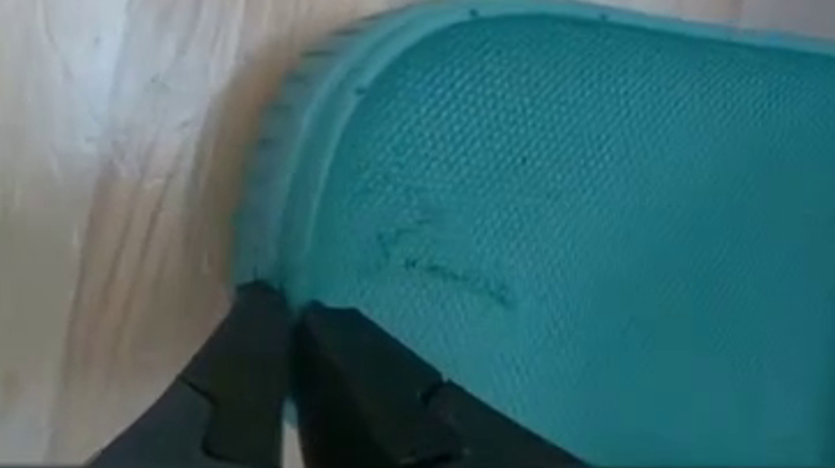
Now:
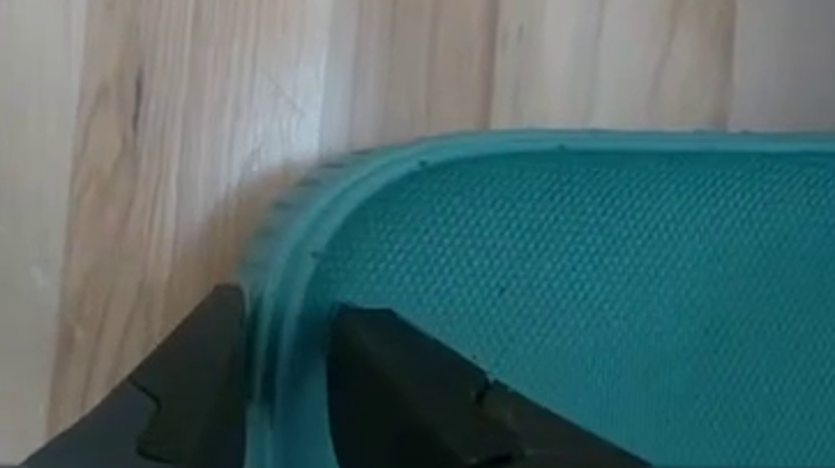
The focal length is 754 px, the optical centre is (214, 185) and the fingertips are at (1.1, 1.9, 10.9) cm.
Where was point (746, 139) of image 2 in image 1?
[751, 36]
